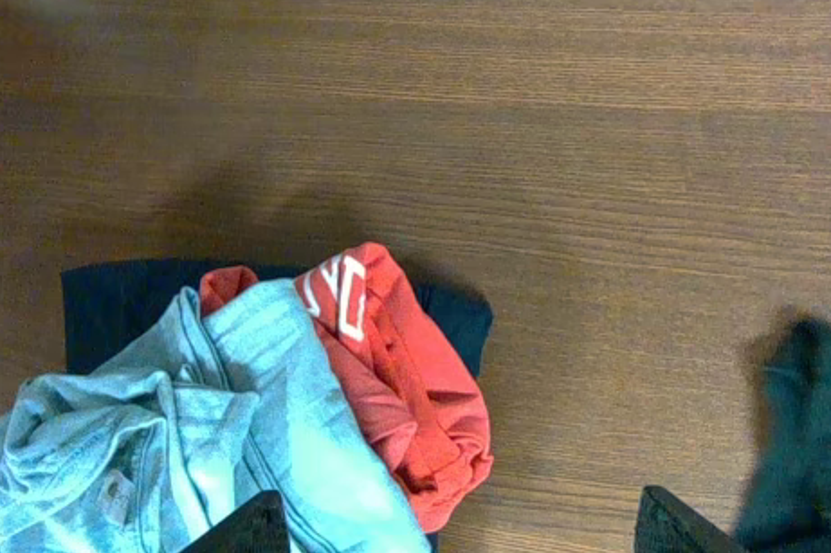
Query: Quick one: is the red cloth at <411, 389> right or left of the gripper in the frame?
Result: Left.
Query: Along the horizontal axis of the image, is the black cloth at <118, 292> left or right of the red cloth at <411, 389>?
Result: Left.
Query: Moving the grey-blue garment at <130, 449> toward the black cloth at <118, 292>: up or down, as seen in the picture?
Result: Up.
